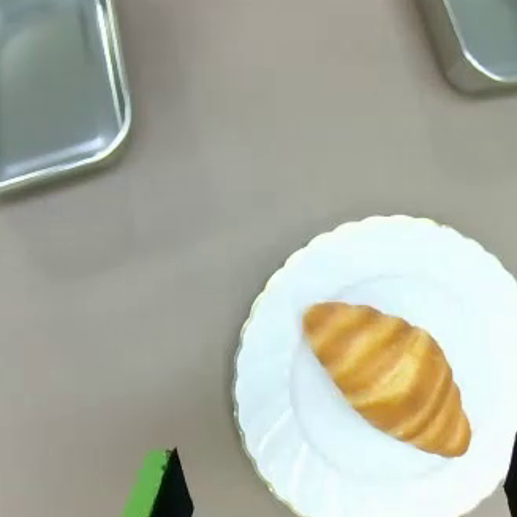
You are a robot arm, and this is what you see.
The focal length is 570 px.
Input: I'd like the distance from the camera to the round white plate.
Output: The camera is 388 millimetres from the round white plate.
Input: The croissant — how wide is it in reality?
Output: 69 millimetres or so.
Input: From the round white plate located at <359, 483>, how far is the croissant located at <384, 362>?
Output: It comes to 95 millimetres.
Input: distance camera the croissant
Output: That's 357 millimetres.
